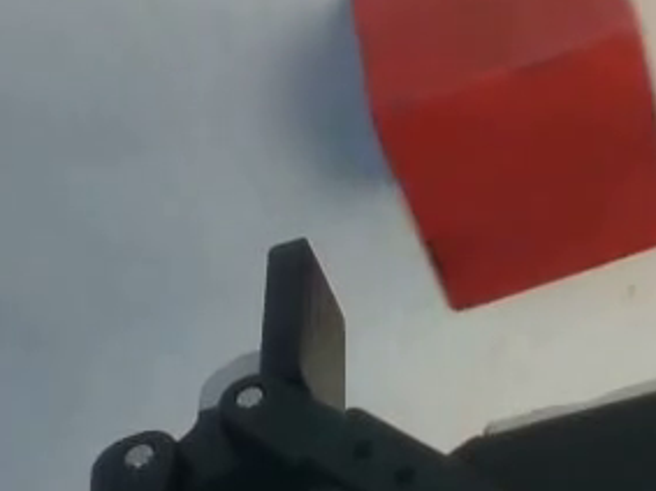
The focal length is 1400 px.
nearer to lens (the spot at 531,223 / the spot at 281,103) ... the spot at 531,223
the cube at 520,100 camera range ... 249 mm
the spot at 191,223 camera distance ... 323 mm
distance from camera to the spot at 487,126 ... 252 mm
